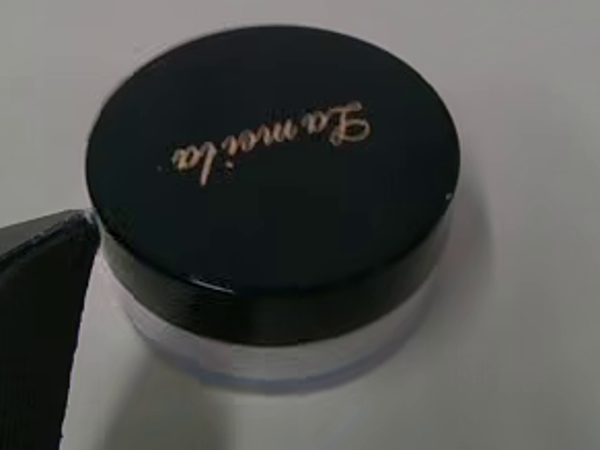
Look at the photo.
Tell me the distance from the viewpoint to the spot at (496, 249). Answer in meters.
Approx. 0.130 meters
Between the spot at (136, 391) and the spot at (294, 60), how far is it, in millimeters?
Approx. 53 millimeters
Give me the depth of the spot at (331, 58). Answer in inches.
Approx. 4.8 inches
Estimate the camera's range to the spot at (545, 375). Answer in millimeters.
Approx. 116 millimeters
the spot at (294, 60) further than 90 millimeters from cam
Yes
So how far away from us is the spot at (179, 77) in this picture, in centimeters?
Approx. 11.8 centimeters
